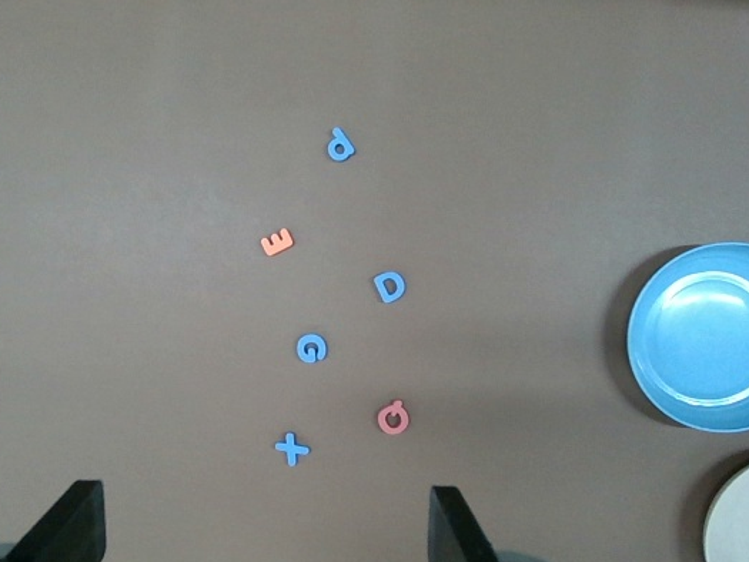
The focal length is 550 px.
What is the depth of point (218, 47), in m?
0.61
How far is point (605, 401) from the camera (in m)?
0.60
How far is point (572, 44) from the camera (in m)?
0.59
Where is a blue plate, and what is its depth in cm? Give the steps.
Position in the image: (692, 317)
Endpoints: (691, 250), (691, 427)
Size in the image = 427 - 250 = 177 px
Real size ≈ 18.6 cm
Distance = focal length · real size / size in the image = 550 · 18.6 / 177 = 57.8 cm
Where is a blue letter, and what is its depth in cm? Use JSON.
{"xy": [388, 297], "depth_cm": 61.0}
